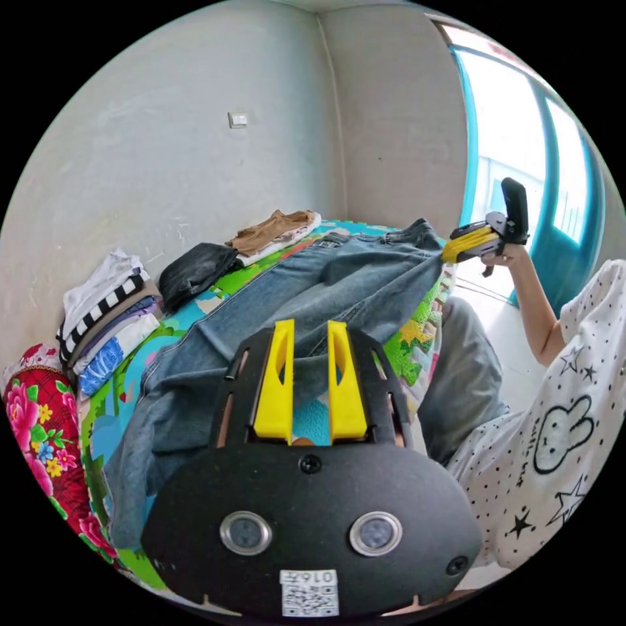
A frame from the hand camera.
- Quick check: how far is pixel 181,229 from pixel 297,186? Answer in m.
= 0.914
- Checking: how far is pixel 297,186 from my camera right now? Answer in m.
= 1.200
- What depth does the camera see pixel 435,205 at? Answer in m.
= 1.277
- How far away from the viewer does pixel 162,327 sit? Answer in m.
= 0.523
